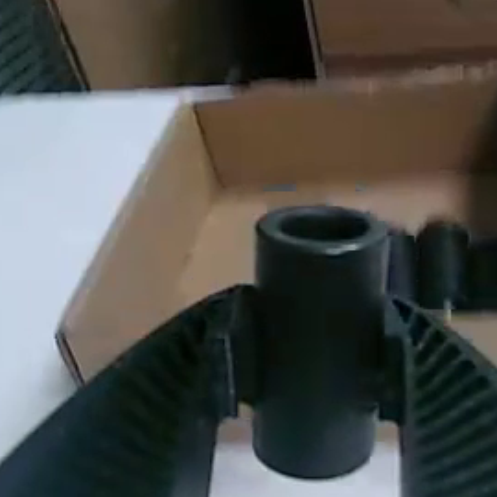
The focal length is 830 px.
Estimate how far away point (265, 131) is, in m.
0.367
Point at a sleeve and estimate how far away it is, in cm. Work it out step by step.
Position in the image: (315, 341)
Edges: (319, 479), (322, 205)
Size in pixels = sqrt((322 - 319)^2 + (479 - 205)^2) = 274 px
Real size ≈ 4.3 cm
Depth = focal length * real size / size in pixels = 830 * 4.3 / 274 = 13.0 cm
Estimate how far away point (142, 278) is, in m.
0.305
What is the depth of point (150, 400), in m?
0.105
